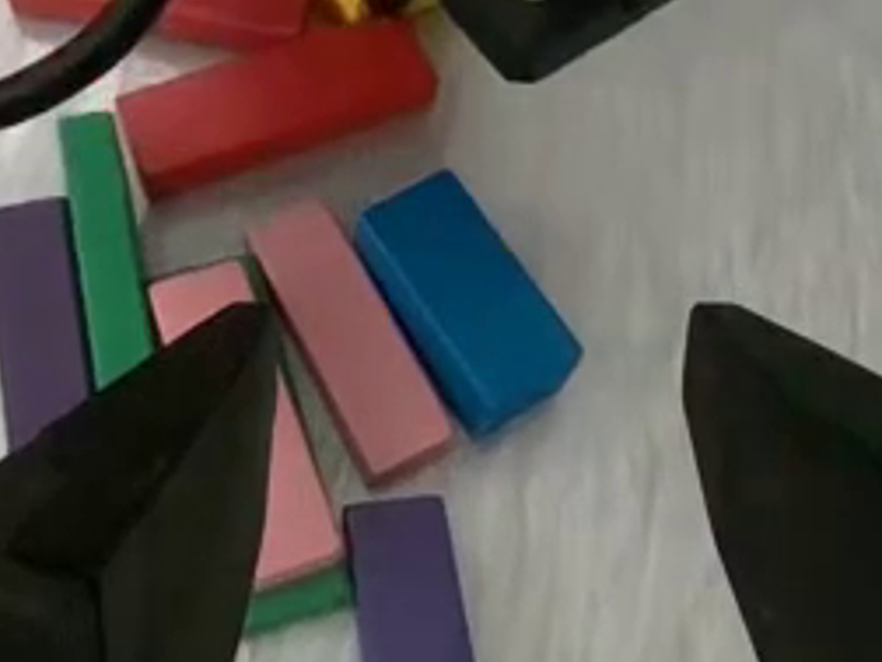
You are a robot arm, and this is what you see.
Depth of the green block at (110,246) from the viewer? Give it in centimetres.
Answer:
The camera is 28.5 cm from the green block at (110,246).
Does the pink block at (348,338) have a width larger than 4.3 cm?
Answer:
no
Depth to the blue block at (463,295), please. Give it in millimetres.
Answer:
Somewhere near 287 mm.
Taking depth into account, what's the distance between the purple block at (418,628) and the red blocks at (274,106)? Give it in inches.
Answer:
Looks like 5.6 in.
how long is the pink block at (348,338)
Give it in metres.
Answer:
I make the pink block at (348,338) about 0.074 m.
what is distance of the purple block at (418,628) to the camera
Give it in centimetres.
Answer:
25.9 cm from the camera.
